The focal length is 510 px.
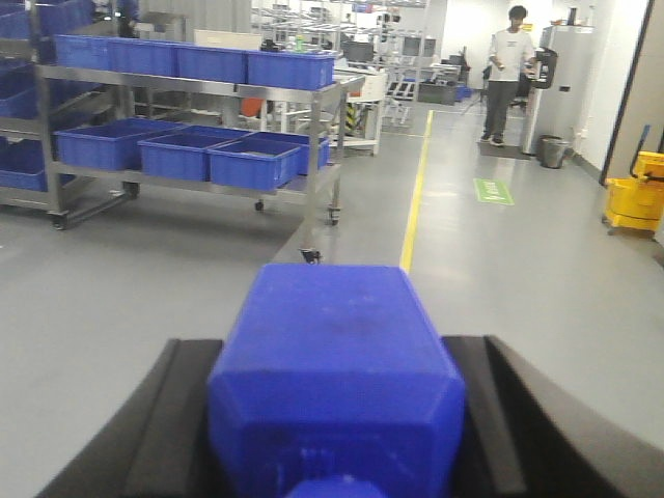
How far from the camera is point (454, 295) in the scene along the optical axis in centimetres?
242.0

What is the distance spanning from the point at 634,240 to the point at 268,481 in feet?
12.171

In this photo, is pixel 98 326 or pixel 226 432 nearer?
pixel 226 432

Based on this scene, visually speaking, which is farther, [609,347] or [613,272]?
[613,272]

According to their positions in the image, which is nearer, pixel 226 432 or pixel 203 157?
pixel 226 432

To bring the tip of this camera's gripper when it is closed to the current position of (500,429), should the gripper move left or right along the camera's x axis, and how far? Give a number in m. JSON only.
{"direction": "right", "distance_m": 0.032}

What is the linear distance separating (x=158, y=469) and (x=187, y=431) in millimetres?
12

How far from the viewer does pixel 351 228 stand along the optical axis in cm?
314.2

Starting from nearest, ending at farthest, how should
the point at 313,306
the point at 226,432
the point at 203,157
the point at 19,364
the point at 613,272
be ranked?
1. the point at 226,432
2. the point at 313,306
3. the point at 19,364
4. the point at 203,157
5. the point at 613,272

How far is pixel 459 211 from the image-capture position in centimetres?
360.6

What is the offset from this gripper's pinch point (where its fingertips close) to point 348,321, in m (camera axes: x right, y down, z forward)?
(0.003, -0.013, -0.024)

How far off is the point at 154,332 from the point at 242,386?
2028 mm

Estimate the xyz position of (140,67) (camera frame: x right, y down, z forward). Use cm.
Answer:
(-92.4, -79.0, 251.1)

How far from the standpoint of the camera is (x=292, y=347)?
8.8 cm

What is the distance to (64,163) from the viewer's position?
270.0 centimetres

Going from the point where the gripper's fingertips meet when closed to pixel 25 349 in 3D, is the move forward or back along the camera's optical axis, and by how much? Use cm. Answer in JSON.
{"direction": "forward", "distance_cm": 169.7}

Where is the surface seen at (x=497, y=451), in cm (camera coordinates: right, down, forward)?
(3.0, 4.0, 9.3)

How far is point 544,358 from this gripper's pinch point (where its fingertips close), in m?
2.073

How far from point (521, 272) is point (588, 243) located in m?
0.736

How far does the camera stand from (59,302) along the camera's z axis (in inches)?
83.64

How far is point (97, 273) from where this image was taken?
239.0 centimetres

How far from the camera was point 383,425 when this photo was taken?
0.242 feet

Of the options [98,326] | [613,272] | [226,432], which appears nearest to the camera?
[226,432]

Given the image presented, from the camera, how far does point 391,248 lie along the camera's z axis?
2901 millimetres

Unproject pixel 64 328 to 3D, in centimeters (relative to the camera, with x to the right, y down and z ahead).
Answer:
(-100.1, 36.6, 194.9)

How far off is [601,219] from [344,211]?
1.793 m

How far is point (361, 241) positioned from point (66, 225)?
164.6 cm
